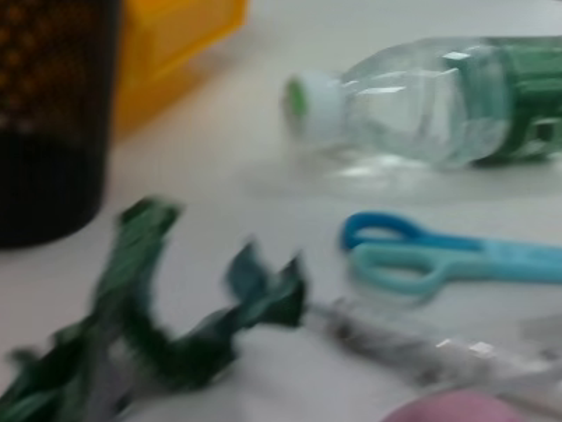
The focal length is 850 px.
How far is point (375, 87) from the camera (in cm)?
36.8
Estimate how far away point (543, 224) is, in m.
0.371
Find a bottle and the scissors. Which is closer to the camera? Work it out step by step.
Bottle: at (443, 102), depth ≈ 37.4 cm
Scissors: at (443, 259), depth ≈ 31.6 cm
Comparison: 31.6 < 37.4
Answer: scissors
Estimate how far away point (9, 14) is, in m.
0.265
